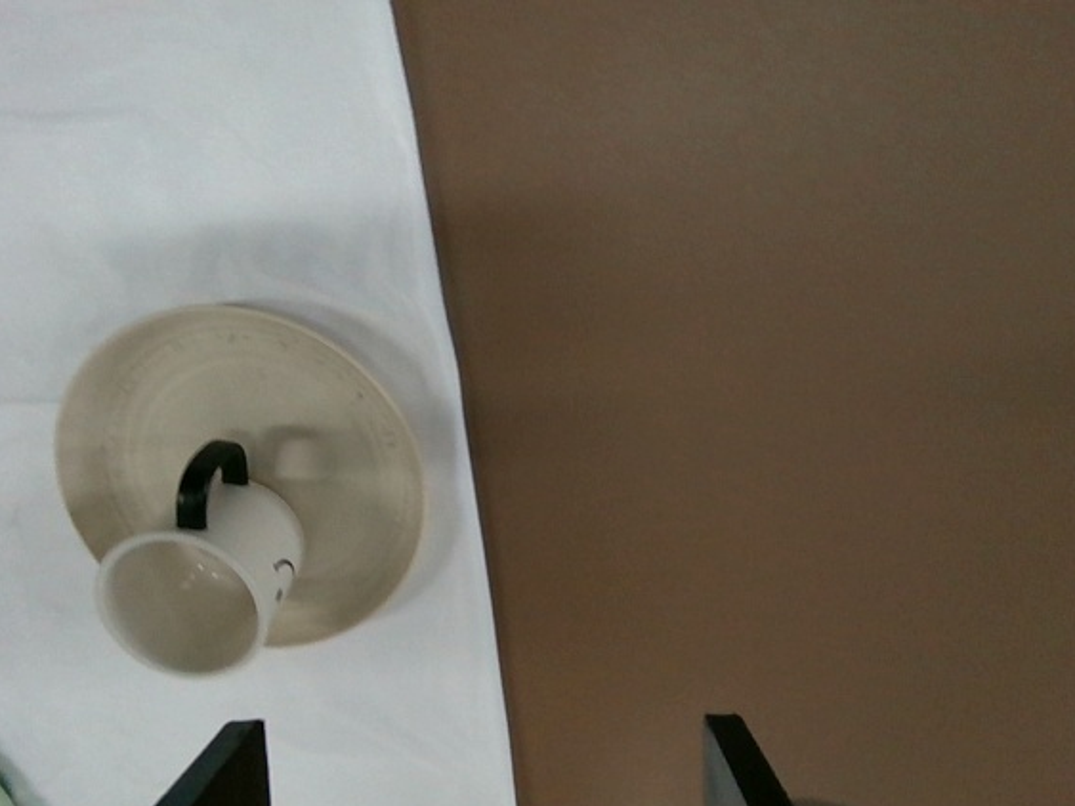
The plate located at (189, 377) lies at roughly 0.441 m from the camera.
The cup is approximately 0.078 m in width.
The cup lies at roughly 0.484 m from the camera.
